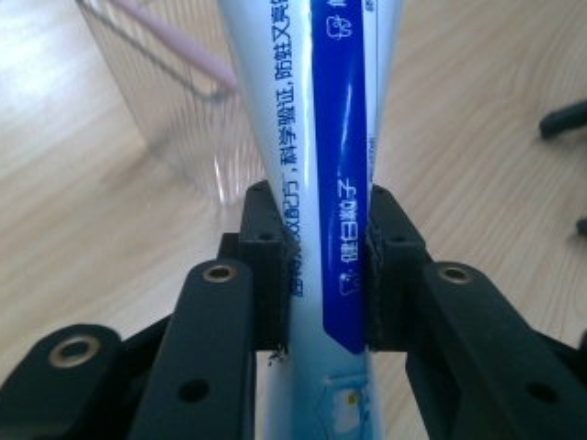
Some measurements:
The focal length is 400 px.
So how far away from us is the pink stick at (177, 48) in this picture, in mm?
around 215 mm

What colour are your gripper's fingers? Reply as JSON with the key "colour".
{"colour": "black"}

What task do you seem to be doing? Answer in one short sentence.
I seem to be picking up or moving a blue and white tube with printed writing.

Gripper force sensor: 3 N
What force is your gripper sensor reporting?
3 N

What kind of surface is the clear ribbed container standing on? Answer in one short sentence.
It is standing on a light surface with a wood-grain look.

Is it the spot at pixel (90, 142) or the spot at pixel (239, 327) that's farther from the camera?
the spot at pixel (90, 142)

